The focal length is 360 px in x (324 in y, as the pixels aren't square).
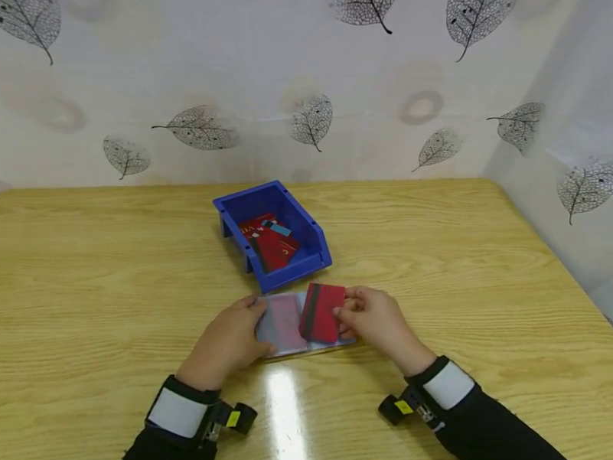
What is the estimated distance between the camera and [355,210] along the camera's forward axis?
2.257 ft

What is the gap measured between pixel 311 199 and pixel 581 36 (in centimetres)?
48.4

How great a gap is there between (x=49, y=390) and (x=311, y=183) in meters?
0.544

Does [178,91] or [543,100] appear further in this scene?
[543,100]

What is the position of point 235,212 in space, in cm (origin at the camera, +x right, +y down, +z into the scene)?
(-12.7, -3.4, 63.7)

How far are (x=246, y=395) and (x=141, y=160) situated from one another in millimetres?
460

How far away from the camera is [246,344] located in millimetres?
413

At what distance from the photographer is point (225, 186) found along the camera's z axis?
0.714 metres

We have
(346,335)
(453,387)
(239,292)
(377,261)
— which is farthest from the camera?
(377,261)

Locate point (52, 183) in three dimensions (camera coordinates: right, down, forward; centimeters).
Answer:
(-48.1, -9.7, 65.1)

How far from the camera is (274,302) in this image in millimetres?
520

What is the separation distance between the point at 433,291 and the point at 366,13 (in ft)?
1.489

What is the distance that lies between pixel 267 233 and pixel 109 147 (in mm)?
318

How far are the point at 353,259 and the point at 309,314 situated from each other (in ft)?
0.472

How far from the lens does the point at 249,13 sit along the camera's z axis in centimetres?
43.9

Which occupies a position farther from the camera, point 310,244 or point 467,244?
point 467,244

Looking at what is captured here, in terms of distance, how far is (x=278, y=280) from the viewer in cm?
52.8

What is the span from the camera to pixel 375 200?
70.8cm

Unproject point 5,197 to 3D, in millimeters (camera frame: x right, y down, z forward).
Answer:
(-561, -66, 637)

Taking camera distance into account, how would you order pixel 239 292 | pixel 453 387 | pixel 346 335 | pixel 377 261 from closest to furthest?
pixel 453 387, pixel 346 335, pixel 239 292, pixel 377 261

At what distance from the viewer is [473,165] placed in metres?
0.752

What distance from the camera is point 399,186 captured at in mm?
747

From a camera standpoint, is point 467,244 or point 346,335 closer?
point 346,335
